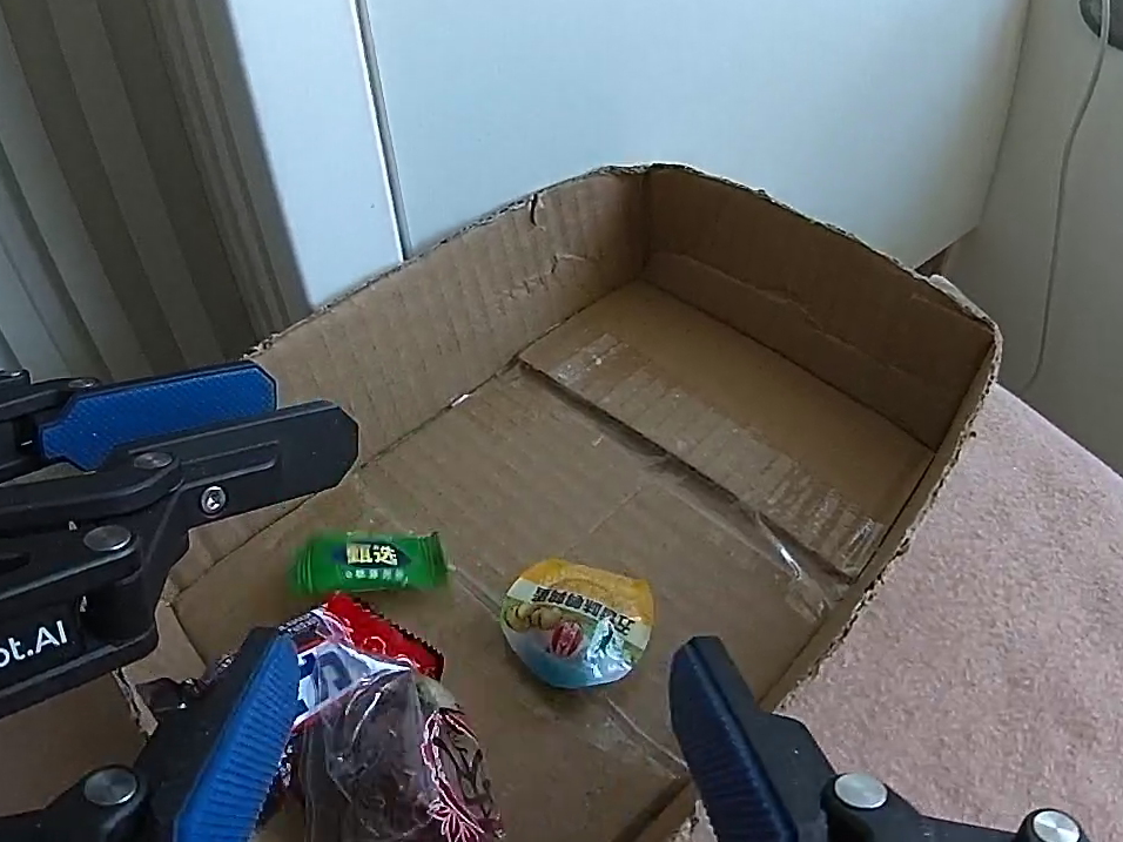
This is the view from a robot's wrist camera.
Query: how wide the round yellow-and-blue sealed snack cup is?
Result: roughly 4.1 cm
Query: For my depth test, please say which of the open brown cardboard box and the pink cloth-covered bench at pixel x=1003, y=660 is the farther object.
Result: the open brown cardboard box
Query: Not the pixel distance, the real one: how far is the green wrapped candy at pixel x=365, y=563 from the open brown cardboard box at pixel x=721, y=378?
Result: roughly 15.1 cm
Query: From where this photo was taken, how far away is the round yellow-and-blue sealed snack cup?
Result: roughly 18.7 cm
